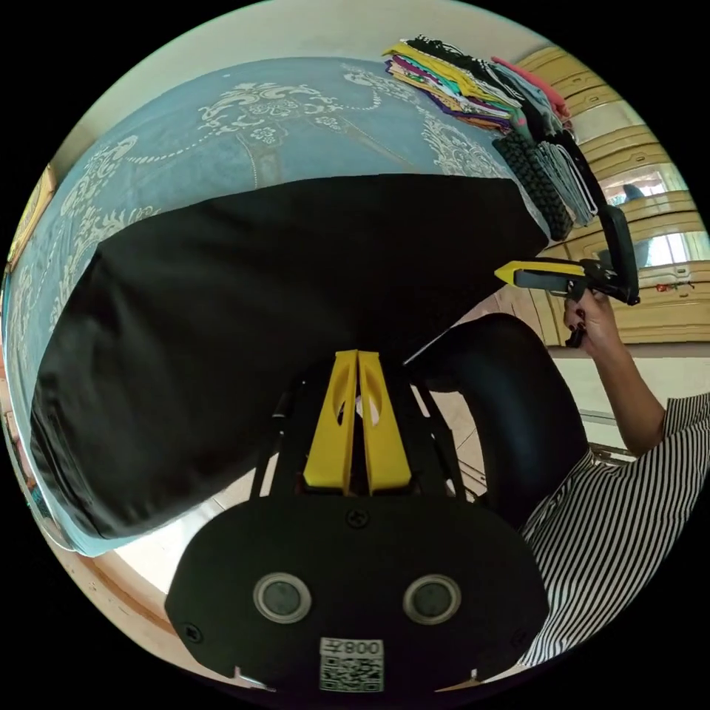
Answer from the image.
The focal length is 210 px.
Which is more close to camera, pixel column 420, row 257 or pixel column 302, row 261? pixel column 302, row 261
Is it pixel column 339, row 249 or pixel column 213, row 364 that's closer to the camera? pixel column 213, row 364
Does pixel column 205, row 394 fall at a range of less than 330 mm from the camera? Write 1 for yes and 0 for no. 1
Looking at this photo, what's the depth of pixel column 406, row 314? Give it in millimeters. No need to be exact. approx. 291 mm
what is distance between pixel column 302, row 261 and pixel column 205, row 394
Give it in millimeters. No need to be exact. approx. 204 mm
